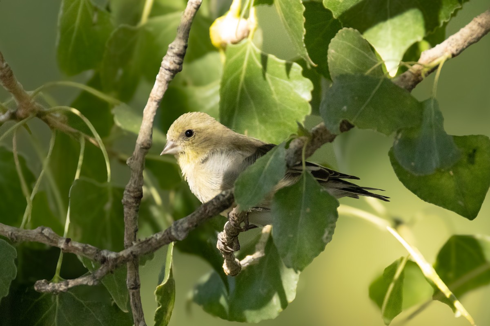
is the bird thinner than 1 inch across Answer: No.
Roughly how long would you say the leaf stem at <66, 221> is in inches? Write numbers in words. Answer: Three inches.
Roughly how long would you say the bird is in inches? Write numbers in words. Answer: Five inches.
